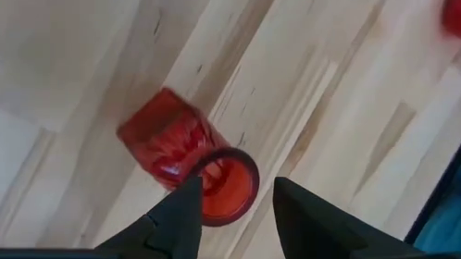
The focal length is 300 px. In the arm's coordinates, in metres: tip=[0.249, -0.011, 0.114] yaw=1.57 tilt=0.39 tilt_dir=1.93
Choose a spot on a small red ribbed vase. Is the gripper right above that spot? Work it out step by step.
Small red ribbed vase: pixel (180, 150)
Where the gripper would land: (167, 129)
Error right in the picture ≈ -0.010 m, ignoring height (the point only appears right of the landing spot because of the viewpoint)
Error up in the picture ≈ 0.004 m
Picture right, in the arm's axes = (cos(yaw), sin(yaw)) = (cos(1.57), sin(1.57)) = (0.001, 1.000)
Picture up, in the arm's axes = (-sin(yaw), cos(yaw)) = (-1.000, 0.001)
Move = error right × picture right + error up × picture up = -0.010 × (0.001, 1.000) + 0.004 × (-1.000, 0.001) = (-0.004, -0.010) m
Goal = tip + move = (0.249, -0.011) + (-0.004, -0.010) = (0.245, -0.021) m
Distance to move = √((-0.004)² + (-0.010)²) = 0.011 m
Lined up (within 0.02 m)? 0.011 < 0.02, so yes
